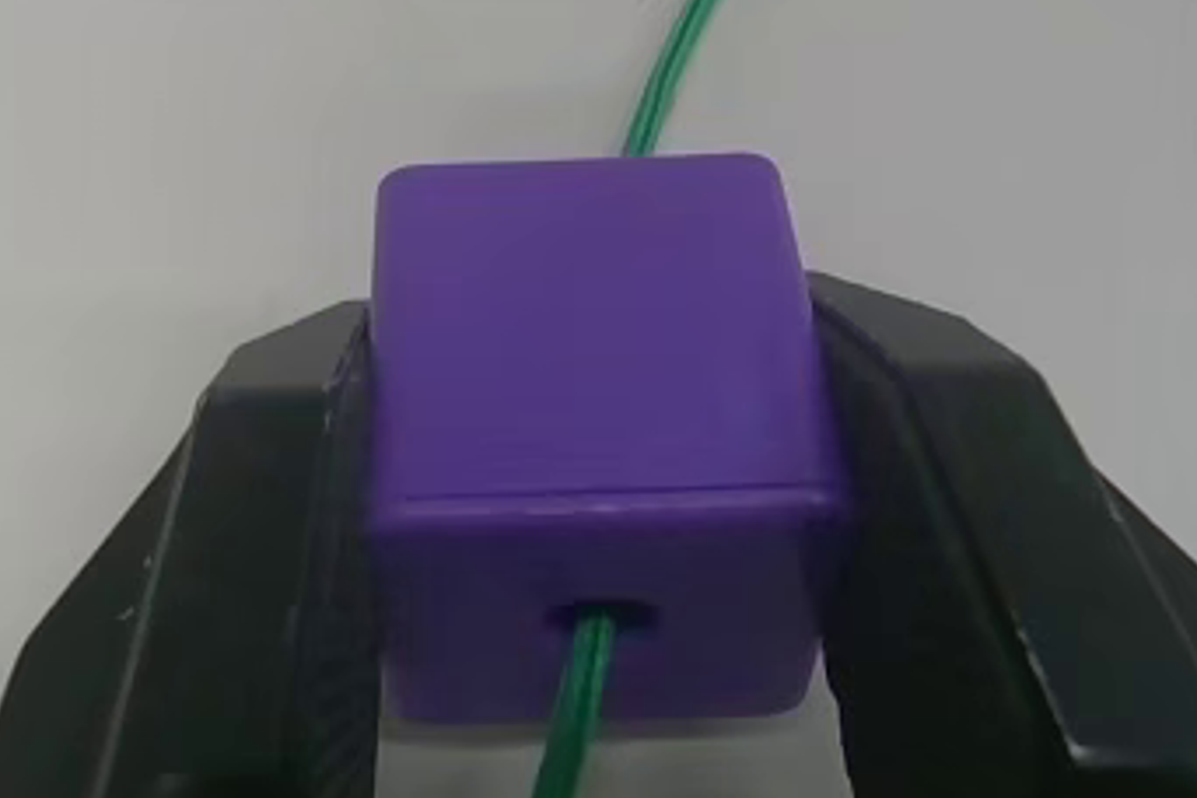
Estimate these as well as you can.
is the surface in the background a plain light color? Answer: Yes, plain light grey.
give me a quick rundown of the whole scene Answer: A black two-jaw gripper has a purple block between its fingers. A green cord runs through a hole in the block and out the far side. The background is a plain light grey surface.
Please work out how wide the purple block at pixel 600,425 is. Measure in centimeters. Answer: about 2.7 cm
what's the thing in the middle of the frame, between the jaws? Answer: It's a purple block with a hole through it.
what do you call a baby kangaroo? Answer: A joey.
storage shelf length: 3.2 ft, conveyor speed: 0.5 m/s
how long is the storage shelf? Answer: The storage shelf is 3.2 ft long.
